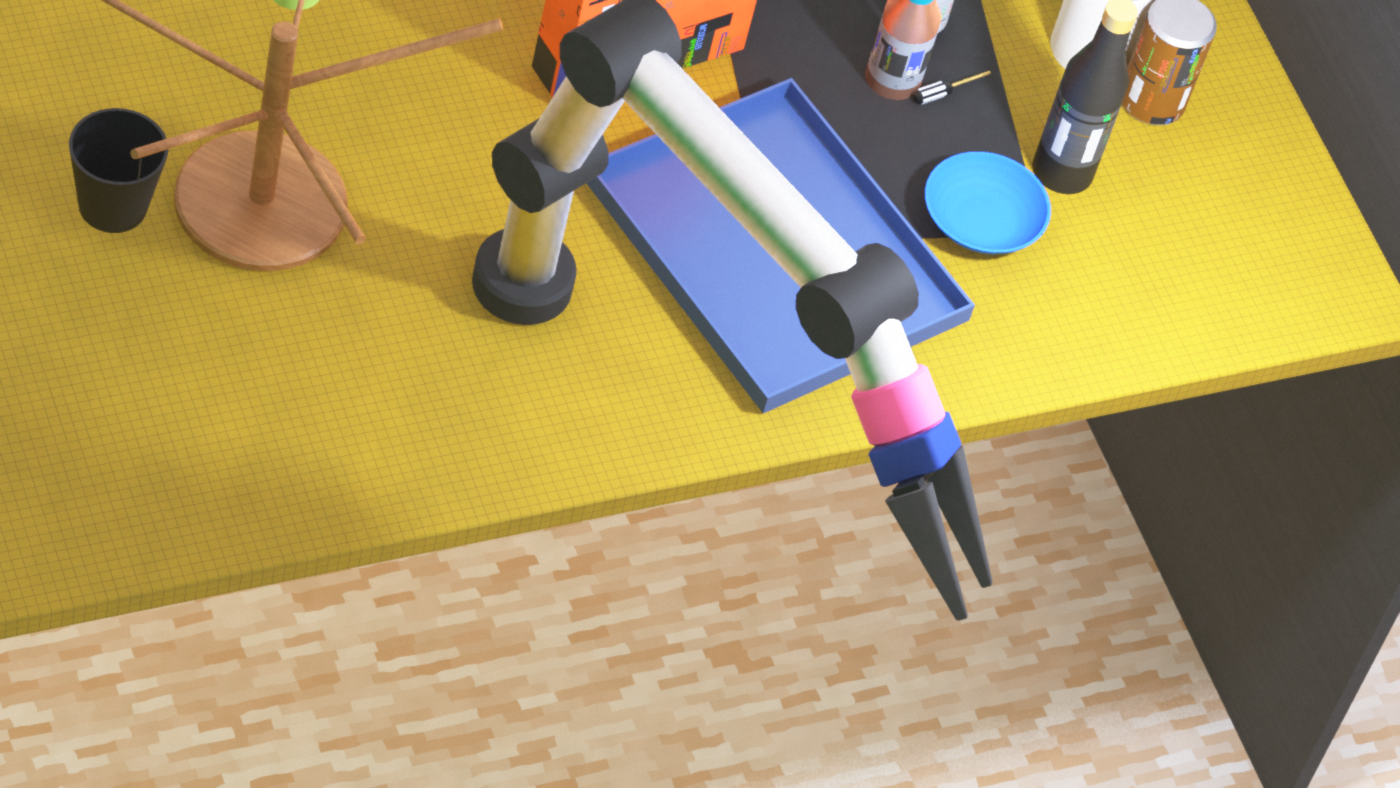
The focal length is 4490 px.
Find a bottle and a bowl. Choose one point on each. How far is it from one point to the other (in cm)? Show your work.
Bottle: at (1086, 105), depth ~ 412.0 cm
Bowl: at (987, 202), depth ~ 419.2 cm
Gap in the image plane ~ 12.2 cm
Depth gap = 419.2 - 412.0 = 7.2 cm
Total distance = sqrt(gap in the image plane**2 + depth gap**2) = sqrt(12.2**2 + 7.2**2) = 14.2 cm
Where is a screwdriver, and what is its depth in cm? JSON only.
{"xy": [940, 89], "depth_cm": 425.3}
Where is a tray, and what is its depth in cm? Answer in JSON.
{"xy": [739, 270], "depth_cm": 409.6}
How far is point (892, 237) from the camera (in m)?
4.149
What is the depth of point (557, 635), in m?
4.930
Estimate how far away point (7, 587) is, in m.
3.767
